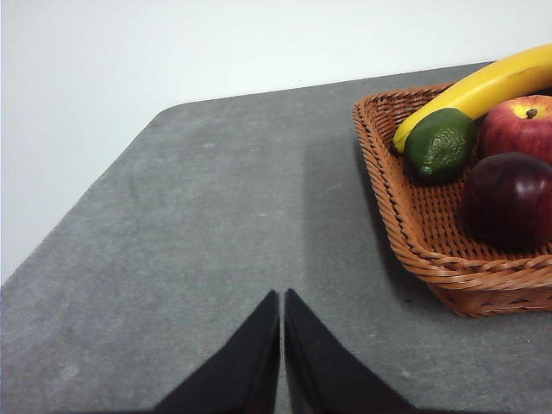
[request] which is nearer, the point at (502, 32) or the point at (463, 351)
[reply] the point at (463, 351)
[request] Can you tell me which is farther away, the plum at (509, 201) or the point at (237, 166)?
[reply] the point at (237, 166)
[request] Tell me how much more distant the point at (172, 47) is than the wicker basket at (414, 234). (in centimeters)
[reply] 44 centimetres
[request] i need the depth for the point at (457, 83)
(in centimeters)
[reply] 40 centimetres
